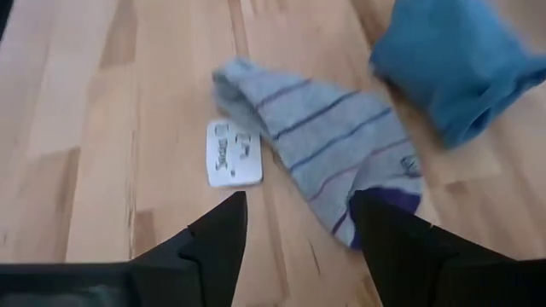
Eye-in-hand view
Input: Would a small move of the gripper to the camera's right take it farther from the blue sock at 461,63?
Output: no
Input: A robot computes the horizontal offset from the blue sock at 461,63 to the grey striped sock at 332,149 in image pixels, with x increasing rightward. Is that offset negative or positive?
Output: negative
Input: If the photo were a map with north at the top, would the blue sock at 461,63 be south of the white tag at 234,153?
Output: no
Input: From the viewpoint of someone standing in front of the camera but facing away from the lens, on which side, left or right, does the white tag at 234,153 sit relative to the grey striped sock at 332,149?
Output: left
